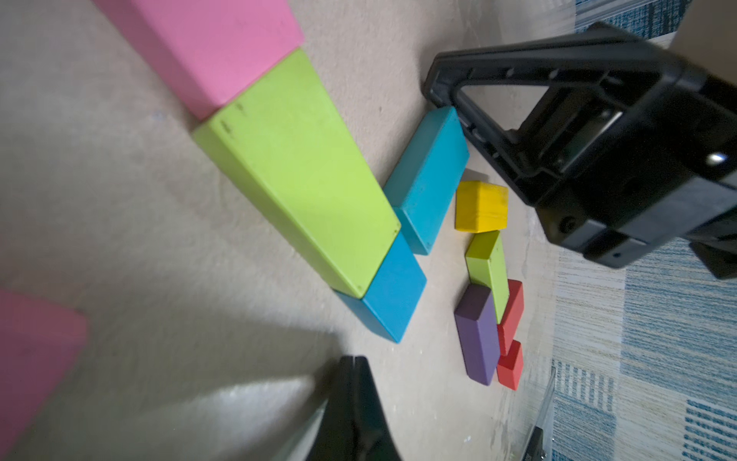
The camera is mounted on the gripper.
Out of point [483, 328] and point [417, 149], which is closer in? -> point [417, 149]
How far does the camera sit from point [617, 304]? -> 51.2 centimeters
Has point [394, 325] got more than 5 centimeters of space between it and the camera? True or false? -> true
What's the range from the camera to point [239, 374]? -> 6.4 centimeters
